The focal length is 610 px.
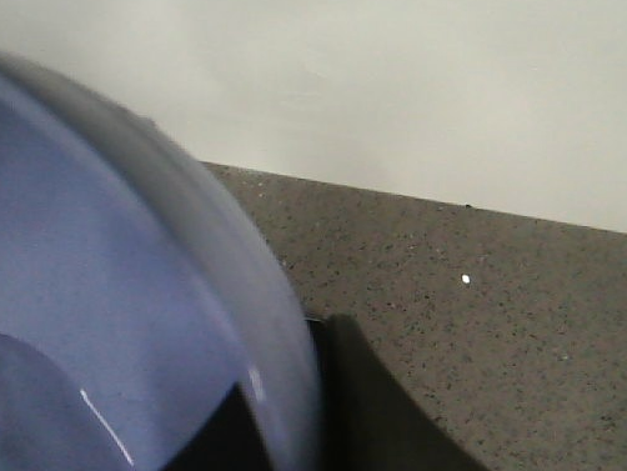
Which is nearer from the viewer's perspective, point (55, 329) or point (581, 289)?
point (55, 329)

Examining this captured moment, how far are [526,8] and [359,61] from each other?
92 mm

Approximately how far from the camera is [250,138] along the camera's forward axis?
1.337 ft

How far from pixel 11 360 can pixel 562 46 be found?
30.9cm

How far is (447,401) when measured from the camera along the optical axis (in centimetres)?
37.7

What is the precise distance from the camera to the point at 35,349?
162 mm

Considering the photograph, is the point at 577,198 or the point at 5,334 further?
the point at 577,198

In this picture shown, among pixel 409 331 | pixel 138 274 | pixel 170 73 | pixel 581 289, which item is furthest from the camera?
pixel 581 289

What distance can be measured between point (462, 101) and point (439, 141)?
0.04 metres

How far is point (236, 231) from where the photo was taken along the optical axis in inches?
4.26

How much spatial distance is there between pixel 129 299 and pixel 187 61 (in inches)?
9.05

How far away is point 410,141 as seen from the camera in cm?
40.9

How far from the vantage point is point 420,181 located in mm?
448

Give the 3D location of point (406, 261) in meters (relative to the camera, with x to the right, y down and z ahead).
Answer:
(0.064, 0.018, 0.419)

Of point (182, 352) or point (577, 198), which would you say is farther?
point (577, 198)

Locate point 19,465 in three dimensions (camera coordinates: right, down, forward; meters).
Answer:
(-0.076, 0.059, 0.162)

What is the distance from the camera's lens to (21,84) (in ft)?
0.33

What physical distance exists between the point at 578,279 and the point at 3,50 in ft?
1.30

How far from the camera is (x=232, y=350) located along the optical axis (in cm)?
8.7

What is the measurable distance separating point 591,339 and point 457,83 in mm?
196

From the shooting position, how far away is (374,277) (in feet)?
1.34

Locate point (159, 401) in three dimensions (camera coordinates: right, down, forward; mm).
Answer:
(-38, 41, 155)

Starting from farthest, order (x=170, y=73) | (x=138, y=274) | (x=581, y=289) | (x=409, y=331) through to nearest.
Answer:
(x=581, y=289) → (x=409, y=331) → (x=170, y=73) → (x=138, y=274)
